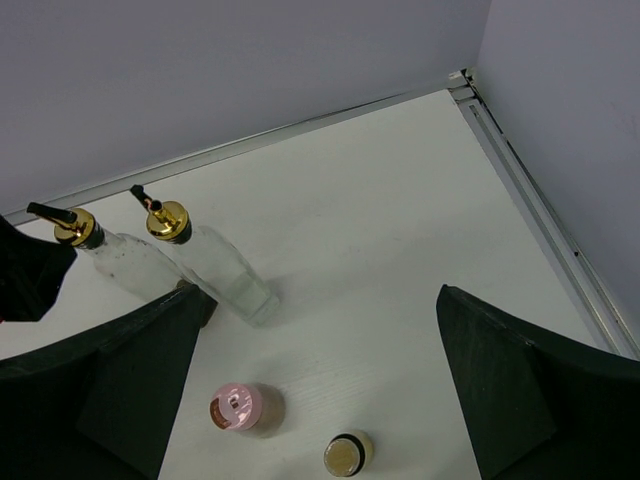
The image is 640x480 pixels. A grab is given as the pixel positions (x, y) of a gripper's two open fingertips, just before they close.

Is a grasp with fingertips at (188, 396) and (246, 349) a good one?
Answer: No

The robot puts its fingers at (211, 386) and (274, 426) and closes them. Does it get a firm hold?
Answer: Yes

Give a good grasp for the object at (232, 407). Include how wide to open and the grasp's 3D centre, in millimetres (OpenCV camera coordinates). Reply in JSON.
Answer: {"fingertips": [[237, 441], [249, 375]], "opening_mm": 67, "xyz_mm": [-80, 185, 429]}

